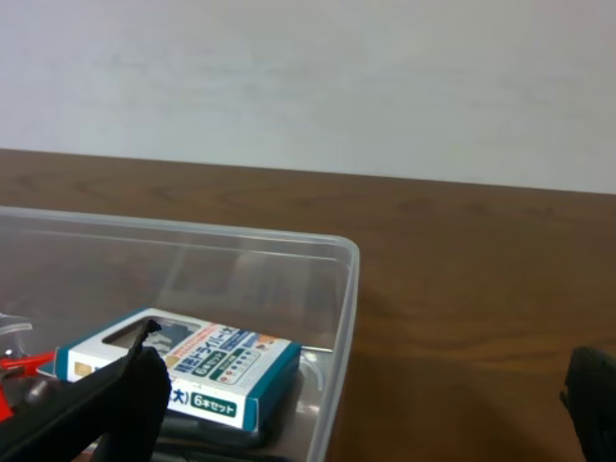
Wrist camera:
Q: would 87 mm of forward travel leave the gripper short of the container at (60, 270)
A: Yes
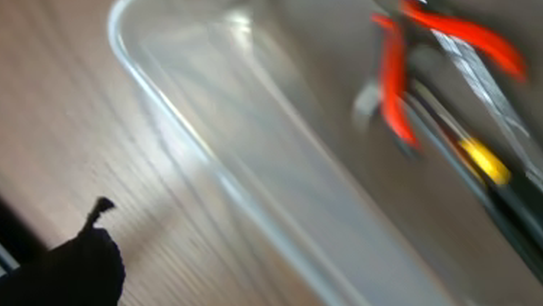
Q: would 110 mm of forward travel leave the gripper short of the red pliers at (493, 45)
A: Yes
